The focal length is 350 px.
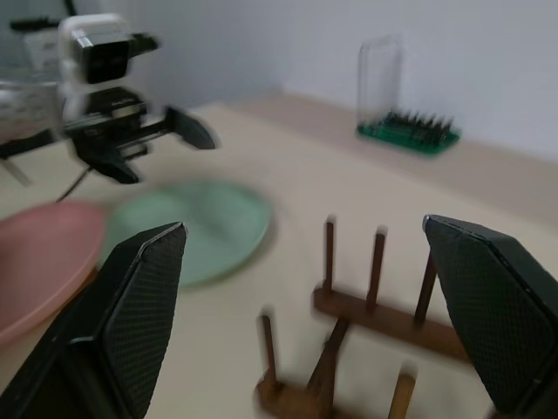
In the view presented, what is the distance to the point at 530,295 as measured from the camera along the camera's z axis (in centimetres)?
6.2

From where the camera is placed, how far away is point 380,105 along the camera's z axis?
0.68 meters

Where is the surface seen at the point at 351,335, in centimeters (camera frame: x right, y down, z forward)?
(6.4, 10.3, 28.0)

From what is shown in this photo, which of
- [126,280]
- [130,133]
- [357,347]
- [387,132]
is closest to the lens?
[126,280]

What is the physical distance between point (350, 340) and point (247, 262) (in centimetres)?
13.0

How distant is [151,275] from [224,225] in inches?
13.34

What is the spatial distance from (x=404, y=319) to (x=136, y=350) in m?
0.25

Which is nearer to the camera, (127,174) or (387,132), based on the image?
(127,174)

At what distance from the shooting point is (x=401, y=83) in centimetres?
67.1

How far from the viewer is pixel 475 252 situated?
0.252 feet

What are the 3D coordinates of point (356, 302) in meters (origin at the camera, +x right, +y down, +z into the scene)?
(0.069, 0.078, 0.286)

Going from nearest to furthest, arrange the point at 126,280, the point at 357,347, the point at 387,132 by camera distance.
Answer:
1. the point at 126,280
2. the point at 357,347
3. the point at 387,132

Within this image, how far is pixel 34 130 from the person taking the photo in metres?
0.34

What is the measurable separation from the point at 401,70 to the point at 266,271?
0.52m

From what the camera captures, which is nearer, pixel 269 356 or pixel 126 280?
pixel 126 280

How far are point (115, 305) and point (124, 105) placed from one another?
1.035ft

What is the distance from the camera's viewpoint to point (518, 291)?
0.06 metres

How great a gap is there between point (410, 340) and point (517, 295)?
0.23m

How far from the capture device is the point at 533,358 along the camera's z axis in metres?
0.06

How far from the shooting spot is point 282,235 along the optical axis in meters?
0.39

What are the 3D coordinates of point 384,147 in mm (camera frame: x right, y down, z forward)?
(193, -107, 598)

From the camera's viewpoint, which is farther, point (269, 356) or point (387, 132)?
point (387, 132)

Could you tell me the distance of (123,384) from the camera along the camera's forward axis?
0.06 m
